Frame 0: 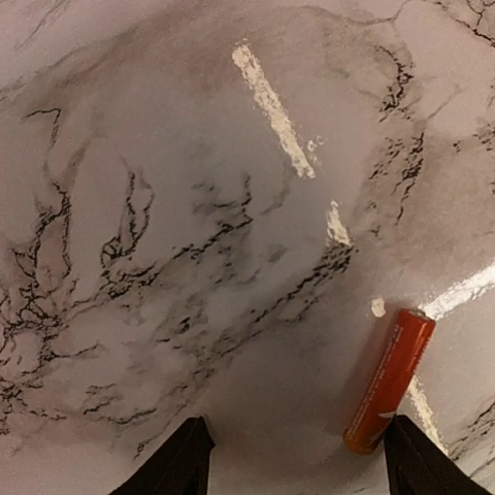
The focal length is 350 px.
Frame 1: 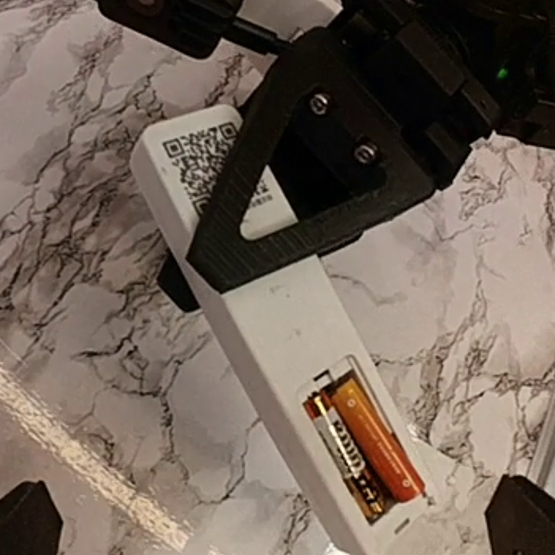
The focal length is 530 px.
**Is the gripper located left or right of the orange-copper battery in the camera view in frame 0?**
Left.

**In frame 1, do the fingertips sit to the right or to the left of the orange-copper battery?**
Left.

